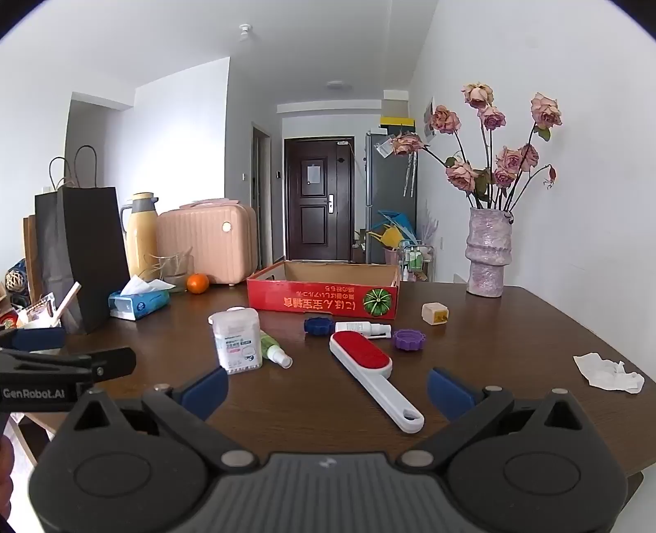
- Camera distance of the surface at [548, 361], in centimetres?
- About 39.5 cm
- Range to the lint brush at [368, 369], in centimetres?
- About 36.9 cm
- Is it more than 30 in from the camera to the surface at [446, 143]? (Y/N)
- Y
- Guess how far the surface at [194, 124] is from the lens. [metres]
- About 2.822 m
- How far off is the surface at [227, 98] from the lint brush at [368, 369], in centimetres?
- About 327.9 cm
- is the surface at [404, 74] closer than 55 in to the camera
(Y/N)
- N
